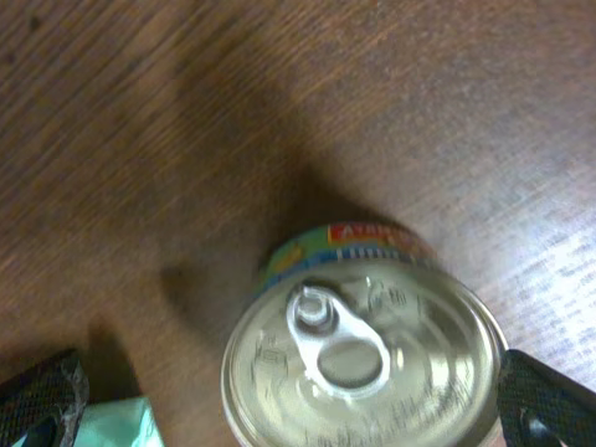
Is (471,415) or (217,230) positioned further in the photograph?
(217,230)

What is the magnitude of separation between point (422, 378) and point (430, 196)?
0.052 metres

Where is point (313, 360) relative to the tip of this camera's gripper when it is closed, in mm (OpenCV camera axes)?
(5, 1, 10)

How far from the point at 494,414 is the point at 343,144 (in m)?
0.085

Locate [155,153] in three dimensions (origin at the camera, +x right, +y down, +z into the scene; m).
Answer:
(-0.044, -0.021, 0.123)

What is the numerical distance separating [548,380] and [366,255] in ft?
0.143

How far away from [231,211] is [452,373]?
0.078 metres

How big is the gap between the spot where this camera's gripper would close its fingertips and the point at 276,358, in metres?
0.011

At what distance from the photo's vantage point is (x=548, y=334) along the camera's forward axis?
13.6 cm

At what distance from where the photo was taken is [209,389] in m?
0.150

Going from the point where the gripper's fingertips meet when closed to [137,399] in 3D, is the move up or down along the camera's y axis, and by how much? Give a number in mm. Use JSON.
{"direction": "down", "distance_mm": 26}

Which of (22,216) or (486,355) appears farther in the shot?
(22,216)

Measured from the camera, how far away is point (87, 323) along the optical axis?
144mm

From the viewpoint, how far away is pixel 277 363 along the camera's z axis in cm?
10.6

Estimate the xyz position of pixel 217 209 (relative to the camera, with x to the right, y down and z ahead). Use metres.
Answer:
(-0.025, -0.004, 0.127)

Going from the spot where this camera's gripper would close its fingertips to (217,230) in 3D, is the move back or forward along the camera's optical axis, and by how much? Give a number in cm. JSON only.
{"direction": "forward", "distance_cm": 3.5}

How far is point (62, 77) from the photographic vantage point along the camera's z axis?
0.117 metres

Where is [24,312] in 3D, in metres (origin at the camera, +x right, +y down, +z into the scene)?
(-0.099, 0.032, 0.144)

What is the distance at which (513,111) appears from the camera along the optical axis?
4.47 inches

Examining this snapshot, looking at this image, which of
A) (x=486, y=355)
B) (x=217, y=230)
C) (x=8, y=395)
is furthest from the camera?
(x=217, y=230)

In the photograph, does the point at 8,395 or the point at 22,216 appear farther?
the point at 22,216

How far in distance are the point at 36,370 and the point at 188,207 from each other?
62mm

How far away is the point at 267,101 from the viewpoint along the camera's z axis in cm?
11.6

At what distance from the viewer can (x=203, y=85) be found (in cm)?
11.5

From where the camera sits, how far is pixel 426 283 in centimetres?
9.7

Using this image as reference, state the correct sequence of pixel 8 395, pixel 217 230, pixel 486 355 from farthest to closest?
pixel 217 230 → pixel 486 355 → pixel 8 395

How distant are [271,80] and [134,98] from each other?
0.134ft
